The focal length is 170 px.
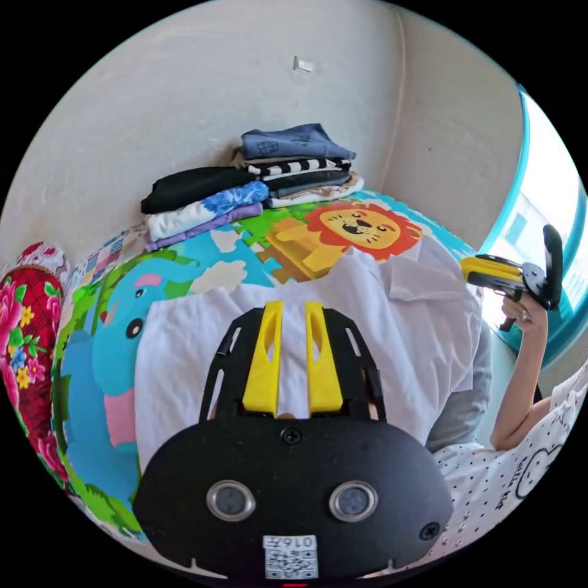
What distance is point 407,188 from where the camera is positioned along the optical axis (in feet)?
3.944

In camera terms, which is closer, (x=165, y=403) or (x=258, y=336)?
(x=258, y=336)

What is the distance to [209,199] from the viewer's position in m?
0.436

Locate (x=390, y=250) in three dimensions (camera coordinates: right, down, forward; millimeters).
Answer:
(270, -143, 446)

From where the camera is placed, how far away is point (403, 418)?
0.183m

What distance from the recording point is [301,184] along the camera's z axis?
584mm

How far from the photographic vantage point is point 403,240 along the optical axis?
485mm

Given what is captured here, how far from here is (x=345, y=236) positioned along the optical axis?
48.2 centimetres

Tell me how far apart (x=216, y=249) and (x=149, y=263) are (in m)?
0.228

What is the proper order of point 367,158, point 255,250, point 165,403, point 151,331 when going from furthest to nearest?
point 367,158, point 255,250, point 151,331, point 165,403

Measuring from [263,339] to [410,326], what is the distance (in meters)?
0.285

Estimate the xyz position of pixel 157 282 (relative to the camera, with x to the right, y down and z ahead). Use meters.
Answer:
(-0.361, -0.043, 0.356)

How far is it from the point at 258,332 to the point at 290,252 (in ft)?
1.202

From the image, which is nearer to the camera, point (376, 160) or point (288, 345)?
point (288, 345)

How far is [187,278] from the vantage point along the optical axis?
36.8 cm

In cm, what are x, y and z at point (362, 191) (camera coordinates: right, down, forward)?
(35.2, -58.0, 78.2)

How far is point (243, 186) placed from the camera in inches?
18.85

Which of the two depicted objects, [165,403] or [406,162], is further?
[406,162]

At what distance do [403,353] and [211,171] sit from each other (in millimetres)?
817

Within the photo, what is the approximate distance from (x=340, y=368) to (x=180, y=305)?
1.045 feet

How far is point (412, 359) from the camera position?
232mm

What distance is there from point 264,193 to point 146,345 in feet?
1.762

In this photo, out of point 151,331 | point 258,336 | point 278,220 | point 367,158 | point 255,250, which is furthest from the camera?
point 367,158
